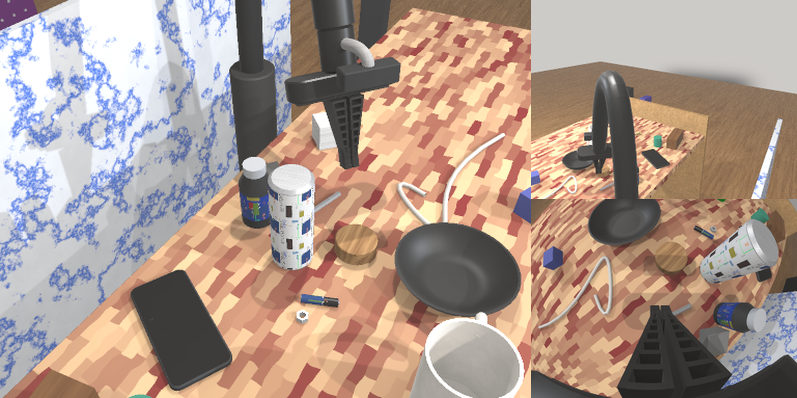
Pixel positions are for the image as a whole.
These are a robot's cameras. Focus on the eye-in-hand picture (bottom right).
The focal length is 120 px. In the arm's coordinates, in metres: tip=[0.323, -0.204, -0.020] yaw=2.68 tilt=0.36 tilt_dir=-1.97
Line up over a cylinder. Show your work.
Cylinder: at (670, 258)
Where the gripper would land: (657, 308)
Error right in the image ≈ 0.020 m
Error up in the image ≈ 0.080 m
Image right, in the arm's axes = (cos(yaw), sin(yaw)) = (cos(2.68), sin(2.68)) = (-0.895, 0.445)
Image up, in the arm's axes = (-sin(yaw), cos(yaw)) = (-0.445, -0.895)
Move = error right · image right + error up · image up = 0.020 · (-0.895, 0.445) + 0.080 · (-0.445, -0.895) = (-0.053, -0.063) m
Goal = tip + move = (0.323, -0.204) + (-0.053, -0.063) = (0.270, -0.267) m
Length of the move = √((-0.053)² + (-0.063)²) = 0.082 m
Already lined up (within 0.02 m)? 0.082 ≥ 0.02, so no
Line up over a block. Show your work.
Block: at (714, 339)
Where the gripper would land: (657, 308)
Error right in the image ≈ 0.088 m
Error up in the image ≈ -0.049 m
Image right, in the arm's axes = (cos(yaw), sin(yaw)) = (cos(2.68), sin(2.68)) = (-0.895, 0.445)
Image up, in the arm's axes = (-sin(yaw), cos(yaw)) = (-0.445, -0.895)
Move = error right · image right + error up · image up = 0.088 · (-0.895, 0.445) + (-0.049) · (-0.445, -0.895) = (-0.057, 0.083) m
Goal = tip + move = (0.323, -0.204) + (-0.057, 0.083) = (0.266, -0.121) m
Length of the move = √((-0.057)² + 0.083²) = 0.101 m
Already lined up (within 0.02 m)? 0.101 ≥ 0.02, so no
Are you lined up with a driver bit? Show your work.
Driver bit: at (682, 309)
Where the gripper would land: (657, 308)
Error right in the image ≈ 0.041 m
Error up in the image ≈ -0.002 m
Image right, in the arm's axes = (cos(yaw), sin(yaw)) = (cos(2.68), sin(2.68)) = (-0.895, 0.445)
Image up, in the arm's axes = (-sin(yaw), cos(yaw)) = (-0.445, -0.895)
Move = error right · image right + error up · image up = 0.041 · (-0.895, 0.445) + (-0.002) · (-0.445, -0.895) = (-0.036, 0.020) m
Goal = tip + move = (0.323, -0.204) + (-0.036, 0.020) = (0.287, -0.184) m
Length of the move = √((-0.036)² + 0.020²) = 0.041 m
Lined up (within 0.02 m)? 0.041 ≥ 0.02, so no
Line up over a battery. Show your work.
Battery: at (703, 232)
Where the gripper would land: (657, 308)
Error right in the image ≈ 0.094 m
Error up in the image ≈ 0.146 m
Image right, in the arm's axes = (cos(yaw), sin(yaw)) = (cos(2.68), sin(2.68)) = (-0.895, 0.445)
Image up, in the arm's axes = (-sin(yaw), cos(yaw)) = (-0.445, -0.895)
Move = error right · image right + error up · image up = 0.094 · (-0.895, 0.445) + 0.146 · (-0.445, -0.895) = (-0.149, -0.089) m
Goal = tip + move = (0.323, -0.204) + (-0.149, -0.089) = (0.174, -0.293) m
Length of the move = √((-0.149)² + (-0.089)²) = 0.174 m
Already lined up (within 0.02 m)? 0.174 ≥ 0.02, so no
